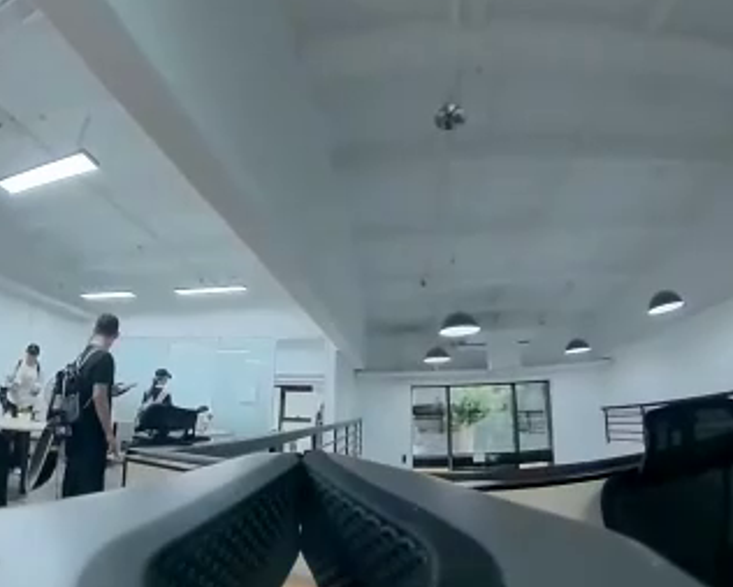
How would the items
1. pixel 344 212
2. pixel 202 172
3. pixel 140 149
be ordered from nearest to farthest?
pixel 202 172 → pixel 140 149 → pixel 344 212

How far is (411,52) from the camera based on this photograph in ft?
7.747

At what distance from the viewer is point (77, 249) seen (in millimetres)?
4776

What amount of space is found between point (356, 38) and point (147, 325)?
569.6cm

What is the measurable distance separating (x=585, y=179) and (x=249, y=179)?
386.6 cm

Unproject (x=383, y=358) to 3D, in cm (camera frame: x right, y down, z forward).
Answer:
(35.5, 127.4, 689.5)

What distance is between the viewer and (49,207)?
3621 millimetres

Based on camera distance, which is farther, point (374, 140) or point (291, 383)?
point (291, 383)

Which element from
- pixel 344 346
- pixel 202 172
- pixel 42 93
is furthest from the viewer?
pixel 344 346

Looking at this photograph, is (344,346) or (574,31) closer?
(574,31)

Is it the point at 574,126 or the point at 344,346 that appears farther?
the point at 344,346

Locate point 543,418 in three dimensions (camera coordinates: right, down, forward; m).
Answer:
(3.415, 2.363, 6.342)

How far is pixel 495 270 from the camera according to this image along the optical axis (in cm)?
558.5

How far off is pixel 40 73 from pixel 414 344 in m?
6.884

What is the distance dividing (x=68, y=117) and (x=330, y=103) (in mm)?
2575

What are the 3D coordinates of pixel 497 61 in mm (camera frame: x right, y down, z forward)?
(1090, -1800, 2441)

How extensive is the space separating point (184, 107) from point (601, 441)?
8065 mm

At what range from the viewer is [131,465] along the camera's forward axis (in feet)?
2.849

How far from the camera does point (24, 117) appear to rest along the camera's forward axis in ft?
7.290

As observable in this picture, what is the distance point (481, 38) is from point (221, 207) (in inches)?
88.92

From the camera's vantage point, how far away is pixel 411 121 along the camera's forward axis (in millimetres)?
3042

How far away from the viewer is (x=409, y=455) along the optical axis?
624.6 cm

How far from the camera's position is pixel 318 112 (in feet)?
9.383
